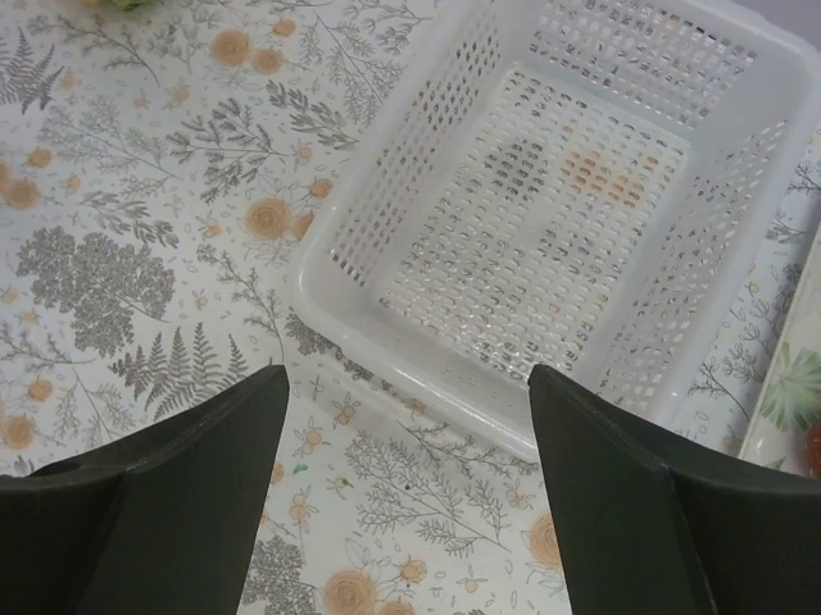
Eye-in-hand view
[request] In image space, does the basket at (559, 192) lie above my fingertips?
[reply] yes
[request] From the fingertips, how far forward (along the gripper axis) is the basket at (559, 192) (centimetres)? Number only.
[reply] 29.1
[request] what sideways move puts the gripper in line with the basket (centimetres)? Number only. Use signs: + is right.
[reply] +13.3
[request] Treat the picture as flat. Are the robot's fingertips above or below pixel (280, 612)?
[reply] above
